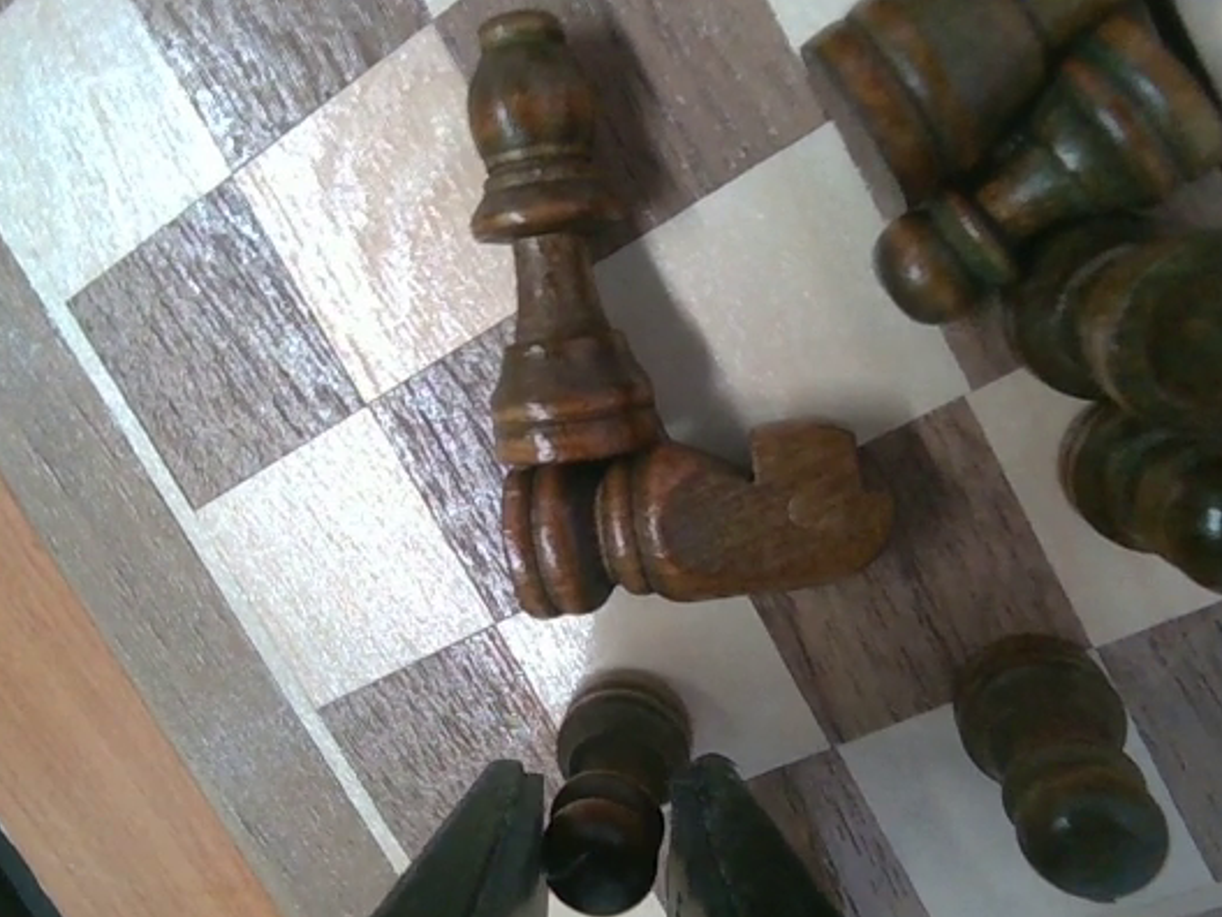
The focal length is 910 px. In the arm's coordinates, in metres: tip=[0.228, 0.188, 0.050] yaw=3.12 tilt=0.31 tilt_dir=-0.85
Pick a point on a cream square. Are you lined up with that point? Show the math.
Cream square: pixel (366, 193)
Spot straight below the gripper: (605, 803)
Error right in the picture ≈ -0.031 m
Error up in the picture ≈ 0.063 m
Picture right, in the arm's axes = (cos(yaw), sin(yaw)) = (cos(3.12), sin(3.12)) = (-1.000, 0.022)
Picture up, in the arm's axes = (-sin(yaw), cos(yaw)) = (-0.022, -1.000)
Move = error right × picture right + error up × picture up = -0.031 × (-1.000, 0.022) + 0.063 × (-0.022, -1.000) = (0.030, -0.064) m
Target = tip + move = (0.228, 0.188) + (0.030, -0.064) = (0.258, 0.124) m
Distance to move = √(0.030² + (-0.064)²) = 0.071 m
Lined up (within 0.02 m)? 0.071 ≥ 0.02, so no
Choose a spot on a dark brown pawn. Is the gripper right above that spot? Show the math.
Dark brown pawn: pixel (1040, 714)
Spot straight below the gripper: (605, 803)
Error right in the picture ≈ 0.042 m
Error up in the picture ≈ 0.014 m
Picture right, in the arm's axes = (cos(yaw), sin(yaw)) = (cos(3.12), sin(3.12)) = (-1.000, 0.022)
Picture up, in the arm's axes = (-sin(yaw), cos(yaw)) = (-0.022, -1.000)
Move = error right × picture right + error up × picture up = 0.042 × (-1.000, 0.022) + 0.014 × (-0.022, -1.000) = (-0.042, -0.013) m
Target = tip + move = (0.228, 0.188) + (-0.042, -0.013) = (0.186, 0.175) m
Distance to move = √((-0.042)² + (-0.013)²) = 0.044 m
Lined up (within 0.02 m)? 0.044 ≥ 0.02, so no
